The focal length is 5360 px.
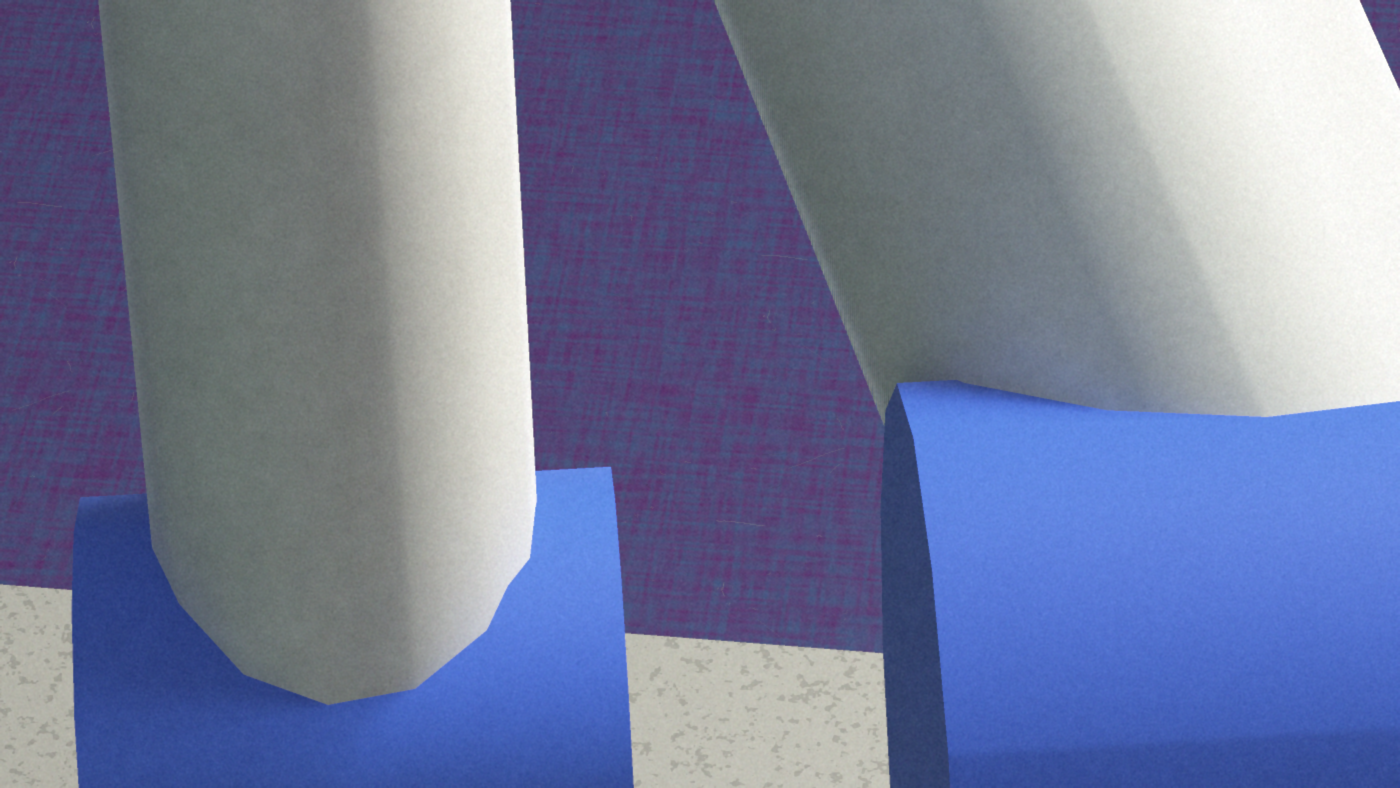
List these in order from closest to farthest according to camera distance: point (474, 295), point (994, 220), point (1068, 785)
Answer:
point (1068, 785)
point (994, 220)
point (474, 295)

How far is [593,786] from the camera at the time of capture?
0.867 meters

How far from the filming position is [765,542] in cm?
221.5

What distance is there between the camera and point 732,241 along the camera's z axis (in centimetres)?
235.1

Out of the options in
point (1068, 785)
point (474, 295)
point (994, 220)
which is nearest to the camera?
point (1068, 785)

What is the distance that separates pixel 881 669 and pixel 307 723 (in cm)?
26.4

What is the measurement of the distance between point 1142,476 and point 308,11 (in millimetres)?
303

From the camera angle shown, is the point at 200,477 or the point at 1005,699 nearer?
the point at 1005,699

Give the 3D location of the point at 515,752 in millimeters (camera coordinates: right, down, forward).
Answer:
(-30, 58, 866)

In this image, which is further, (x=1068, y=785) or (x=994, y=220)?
(x=994, y=220)

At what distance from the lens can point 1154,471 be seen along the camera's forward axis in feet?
1.710

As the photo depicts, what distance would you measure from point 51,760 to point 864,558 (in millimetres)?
1131

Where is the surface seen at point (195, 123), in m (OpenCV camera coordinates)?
(-0.077, -0.041, 0.813)

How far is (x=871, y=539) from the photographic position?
2.215 meters

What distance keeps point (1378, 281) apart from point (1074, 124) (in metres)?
0.034

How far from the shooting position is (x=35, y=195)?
2.380 m

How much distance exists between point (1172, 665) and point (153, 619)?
1.263ft

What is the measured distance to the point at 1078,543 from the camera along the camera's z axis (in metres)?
0.514

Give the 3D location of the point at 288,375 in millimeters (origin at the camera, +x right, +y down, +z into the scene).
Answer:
(-64, -3, 832)

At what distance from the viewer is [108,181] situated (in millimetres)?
2387

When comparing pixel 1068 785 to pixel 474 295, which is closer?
pixel 1068 785

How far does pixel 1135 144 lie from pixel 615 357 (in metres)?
1.763

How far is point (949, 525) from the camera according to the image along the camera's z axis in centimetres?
51.6
